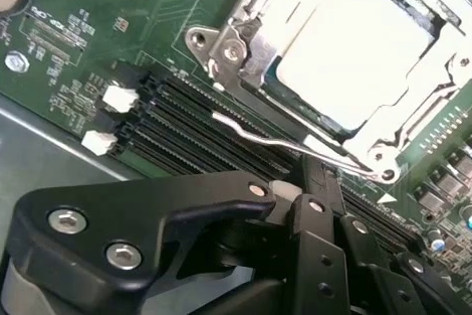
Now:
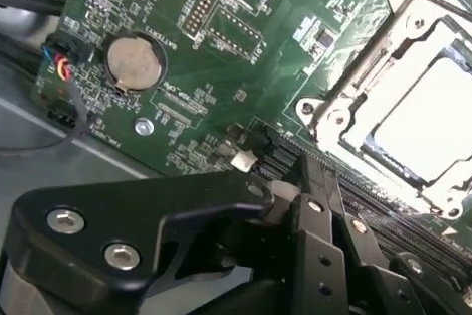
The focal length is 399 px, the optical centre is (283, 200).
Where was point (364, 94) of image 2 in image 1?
[258, 19]
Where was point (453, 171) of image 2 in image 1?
[377, 119]
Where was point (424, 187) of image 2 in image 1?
[346, 140]
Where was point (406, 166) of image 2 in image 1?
[321, 112]
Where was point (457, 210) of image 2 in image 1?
[392, 172]
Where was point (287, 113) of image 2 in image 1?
[177, 47]
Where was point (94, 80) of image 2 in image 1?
out of view
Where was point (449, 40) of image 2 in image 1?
out of view
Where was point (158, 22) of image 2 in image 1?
out of view
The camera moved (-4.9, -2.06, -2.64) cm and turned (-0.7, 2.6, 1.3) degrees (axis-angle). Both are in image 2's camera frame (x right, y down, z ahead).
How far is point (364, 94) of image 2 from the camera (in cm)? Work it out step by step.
Same point in image 1: (258, 19)
Lens distortion: small
Corrected for the turn = (258, 19) rotated by (0.7, -2.6, -1.3) degrees = (235, 13)
Shift in x = 235 - 364 = -129 px
Pixels from centre = 235 - 283 = -48 px
Depth = (focal length × move right - pixels from centre × move ahead) / shift = (399 × (-4.9) - (-48) × (-2.64)) / (-129) = (-1955.1 - 126.72) / (-129) = -2081.82 / (-129) = 16.1 cm
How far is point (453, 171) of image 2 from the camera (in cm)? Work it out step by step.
Same point in image 1: (377, 119)
Lens distortion: small
Corrected for the turn = (377, 119) rotated by (0.7, -2.6, -1.3) degrees = (356, 113)
Shift in x = 356 - 453 = -97 px
Pixels from centre = 356 - 283 = 73 px
Depth = (focal length × move right - pixels from centre × move ahead) / shift = (399 × (-4.9) - 73 × (-2.64)) / (-97) = (-1955.1 - (-192.72)) / (-97) = -1762.38 / (-97) = 18.2 cm
